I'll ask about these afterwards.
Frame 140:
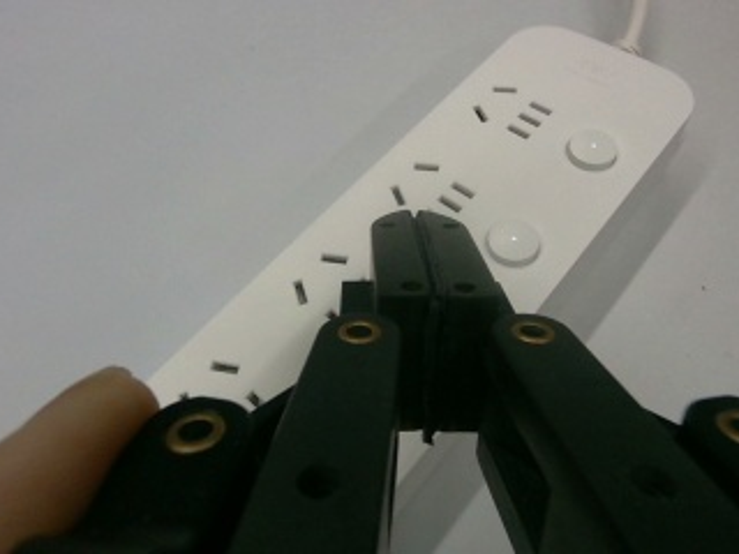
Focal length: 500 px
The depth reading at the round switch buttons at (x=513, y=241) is fourteen centimetres.
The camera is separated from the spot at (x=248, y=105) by twenty-three centimetres.
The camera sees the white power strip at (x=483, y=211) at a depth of fifteen centimetres.
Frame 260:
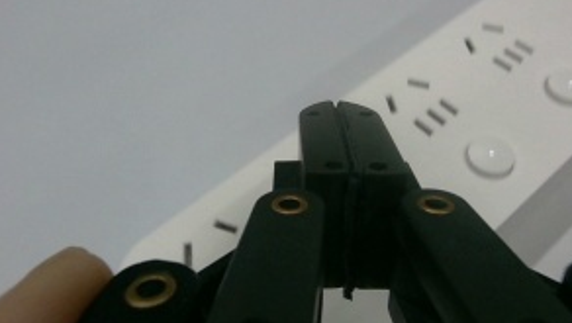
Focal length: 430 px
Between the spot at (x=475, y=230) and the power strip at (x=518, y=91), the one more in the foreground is the spot at (x=475, y=230).
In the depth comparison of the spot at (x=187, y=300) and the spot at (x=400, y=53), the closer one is the spot at (x=187, y=300).
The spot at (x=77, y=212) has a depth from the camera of eighteen centimetres.
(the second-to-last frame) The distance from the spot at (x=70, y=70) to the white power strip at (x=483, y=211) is twenty-three centimetres.
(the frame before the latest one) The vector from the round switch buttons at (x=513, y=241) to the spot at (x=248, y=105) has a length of fourteen centimetres.
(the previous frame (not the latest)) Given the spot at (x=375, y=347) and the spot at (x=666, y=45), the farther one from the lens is the spot at (x=666, y=45).
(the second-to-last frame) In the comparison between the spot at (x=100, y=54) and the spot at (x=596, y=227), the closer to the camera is the spot at (x=596, y=227).
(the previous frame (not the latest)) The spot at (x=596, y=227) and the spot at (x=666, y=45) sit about thirteen centimetres from each other.
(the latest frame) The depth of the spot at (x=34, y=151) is twenty centimetres.
